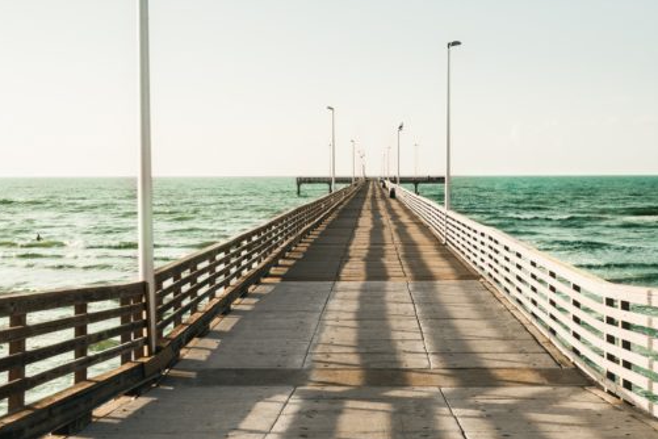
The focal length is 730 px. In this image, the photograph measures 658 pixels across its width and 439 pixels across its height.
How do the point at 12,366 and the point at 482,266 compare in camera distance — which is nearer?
the point at 12,366

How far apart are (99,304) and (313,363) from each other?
873 inches

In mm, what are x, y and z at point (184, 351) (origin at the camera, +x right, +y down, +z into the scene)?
(-2013, 1847, 10454)

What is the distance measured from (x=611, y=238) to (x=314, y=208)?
3175 cm

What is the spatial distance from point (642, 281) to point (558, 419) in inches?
1168

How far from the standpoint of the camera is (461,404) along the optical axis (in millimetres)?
7620

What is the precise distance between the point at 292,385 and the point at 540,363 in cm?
326

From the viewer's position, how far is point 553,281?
10688 millimetres

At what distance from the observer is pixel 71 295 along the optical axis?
748 cm

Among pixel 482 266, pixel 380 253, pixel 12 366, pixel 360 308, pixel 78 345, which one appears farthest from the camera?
pixel 380 253

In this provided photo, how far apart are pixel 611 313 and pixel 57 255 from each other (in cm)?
4789

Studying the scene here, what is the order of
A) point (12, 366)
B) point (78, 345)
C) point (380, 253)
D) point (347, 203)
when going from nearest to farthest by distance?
point (12, 366)
point (78, 345)
point (380, 253)
point (347, 203)

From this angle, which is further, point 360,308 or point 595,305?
point 360,308

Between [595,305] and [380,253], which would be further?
[380,253]

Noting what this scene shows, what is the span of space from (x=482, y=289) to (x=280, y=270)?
6.29m

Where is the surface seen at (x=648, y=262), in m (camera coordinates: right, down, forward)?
(18.53, 2.49, 41.70)

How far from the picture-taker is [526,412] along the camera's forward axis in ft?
23.7

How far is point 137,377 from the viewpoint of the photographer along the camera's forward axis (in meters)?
8.43

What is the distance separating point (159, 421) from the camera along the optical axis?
720cm

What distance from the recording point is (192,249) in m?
51.6

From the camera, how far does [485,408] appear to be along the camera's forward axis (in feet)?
24.4

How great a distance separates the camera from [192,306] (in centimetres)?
1205

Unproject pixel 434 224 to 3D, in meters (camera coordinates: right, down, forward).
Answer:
(4.83, 0.22, 33.50)
